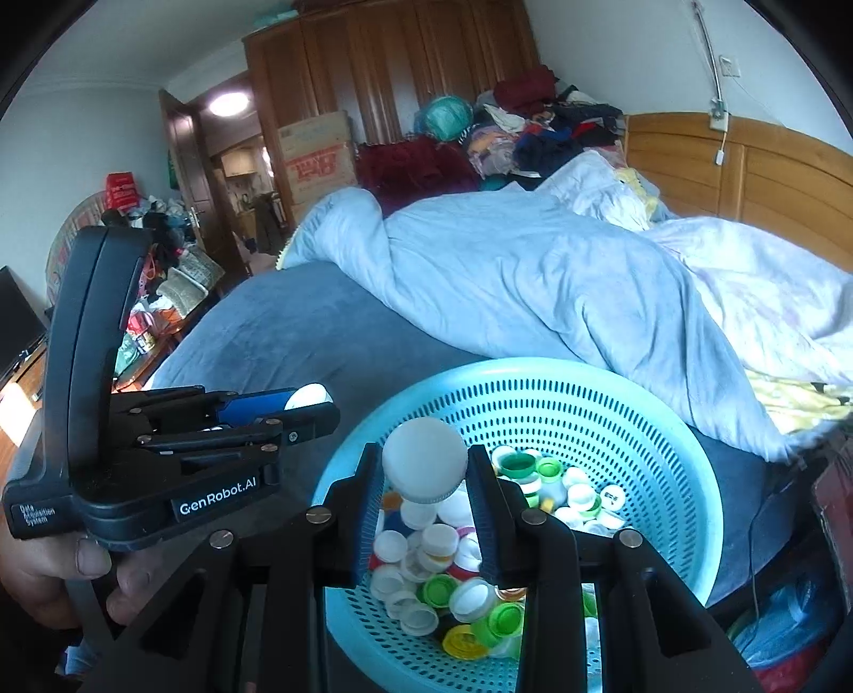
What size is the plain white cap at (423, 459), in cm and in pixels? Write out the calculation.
Actual size ≈ 3.0 cm
Edges: (395, 489), (454, 429)
Size in pixels = √((454 - 395)² + (489 - 429)²) = 84 px
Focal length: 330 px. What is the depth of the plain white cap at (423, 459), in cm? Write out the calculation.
Distance from the camera = focal length × actual size / size in pixels = 330 × 3.0 / 84 = 11.8 cm
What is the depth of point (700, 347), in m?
0.33
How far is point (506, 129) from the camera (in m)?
1.37
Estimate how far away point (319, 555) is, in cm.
6.5
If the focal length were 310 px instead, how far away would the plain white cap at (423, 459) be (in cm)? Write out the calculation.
Distance from the camera = focal length × actual size / size in pixels = 310 × 3.0 / 84 = 11.1 cm
